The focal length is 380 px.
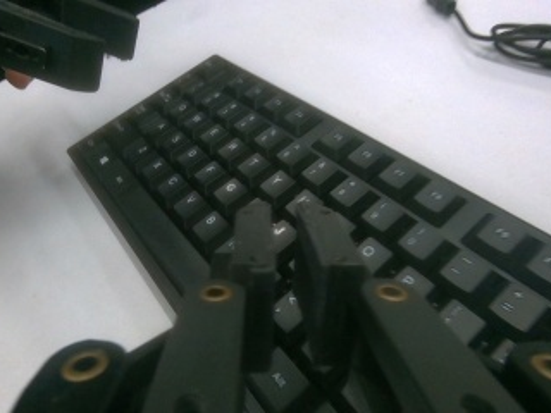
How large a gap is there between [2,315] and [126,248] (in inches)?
2.80

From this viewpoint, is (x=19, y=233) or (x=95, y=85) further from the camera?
(x=19, y=233)

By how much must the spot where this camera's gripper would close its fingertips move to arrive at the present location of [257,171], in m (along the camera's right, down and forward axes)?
(-0.010, -0.024, 0.077)

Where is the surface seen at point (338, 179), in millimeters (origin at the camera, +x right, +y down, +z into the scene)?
(30, -13, 182)

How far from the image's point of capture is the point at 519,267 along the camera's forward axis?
0.141m

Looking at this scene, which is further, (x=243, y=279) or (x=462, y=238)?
(x=462, y=238)

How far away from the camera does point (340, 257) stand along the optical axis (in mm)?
78

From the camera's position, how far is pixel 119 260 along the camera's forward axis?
0.638 feet

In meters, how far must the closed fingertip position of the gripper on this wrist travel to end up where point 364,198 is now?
0.070

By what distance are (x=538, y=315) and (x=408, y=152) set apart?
0.352 feet

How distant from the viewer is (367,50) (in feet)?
0.920

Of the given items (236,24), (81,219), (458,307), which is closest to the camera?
(458,307)

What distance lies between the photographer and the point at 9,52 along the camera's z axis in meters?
0.143

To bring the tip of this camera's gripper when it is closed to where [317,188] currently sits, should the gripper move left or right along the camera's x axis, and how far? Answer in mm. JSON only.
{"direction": "right", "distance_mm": 19}

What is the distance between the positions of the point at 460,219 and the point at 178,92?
0.622 feet

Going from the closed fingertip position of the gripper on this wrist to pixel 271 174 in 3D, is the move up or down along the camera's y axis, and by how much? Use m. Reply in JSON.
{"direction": "up", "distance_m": 0.023}

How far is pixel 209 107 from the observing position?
23.1 centimetres

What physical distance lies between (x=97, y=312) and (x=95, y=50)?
0.396 feet

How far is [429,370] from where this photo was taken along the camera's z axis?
2.07 inches

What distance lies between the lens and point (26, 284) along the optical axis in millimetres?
193

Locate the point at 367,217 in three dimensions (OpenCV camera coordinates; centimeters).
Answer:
(3.9, 0.5, 16.2)

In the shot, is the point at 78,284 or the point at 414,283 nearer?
the point at 414,283

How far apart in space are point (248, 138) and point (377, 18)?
0.179m

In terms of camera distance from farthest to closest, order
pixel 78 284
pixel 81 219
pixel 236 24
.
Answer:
pixel 236 24, pixel 81 219, pixel 78 284

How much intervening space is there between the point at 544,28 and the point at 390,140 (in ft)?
0.416

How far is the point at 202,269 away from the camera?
0.534 ft

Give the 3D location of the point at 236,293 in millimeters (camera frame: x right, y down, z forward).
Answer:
(-7, 16, 68)
